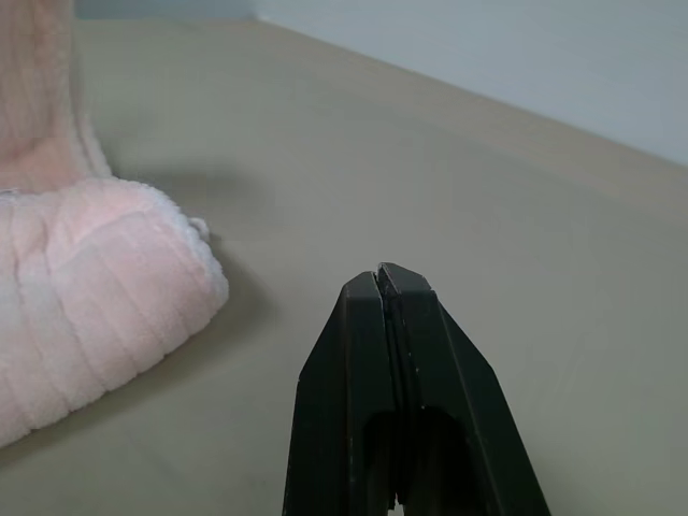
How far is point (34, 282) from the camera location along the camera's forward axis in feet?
0.56

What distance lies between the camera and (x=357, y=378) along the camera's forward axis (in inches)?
2.44

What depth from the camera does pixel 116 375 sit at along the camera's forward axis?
16.1 cm

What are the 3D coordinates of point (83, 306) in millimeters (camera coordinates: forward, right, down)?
(168, -102, 20)

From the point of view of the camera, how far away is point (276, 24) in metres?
0.89

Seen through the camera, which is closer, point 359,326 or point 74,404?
point 359,326

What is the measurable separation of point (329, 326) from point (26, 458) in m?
0.14

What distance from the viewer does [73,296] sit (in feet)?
0.56

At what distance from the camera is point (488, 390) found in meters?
0.06

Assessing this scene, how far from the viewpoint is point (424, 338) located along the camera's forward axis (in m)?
0.07

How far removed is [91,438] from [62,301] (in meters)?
0.06

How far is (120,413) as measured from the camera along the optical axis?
0.513 ft

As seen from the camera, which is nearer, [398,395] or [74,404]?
[398,395]

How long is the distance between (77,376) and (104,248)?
0.05 meters

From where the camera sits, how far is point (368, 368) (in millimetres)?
63

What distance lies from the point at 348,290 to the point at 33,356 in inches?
5.68

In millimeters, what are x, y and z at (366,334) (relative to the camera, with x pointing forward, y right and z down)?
(69, 4, 13)

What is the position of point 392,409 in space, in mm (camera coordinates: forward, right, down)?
(59, 7, 21)

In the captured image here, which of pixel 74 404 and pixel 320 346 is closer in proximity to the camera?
pixel 320 346

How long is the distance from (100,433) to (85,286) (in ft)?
0.19
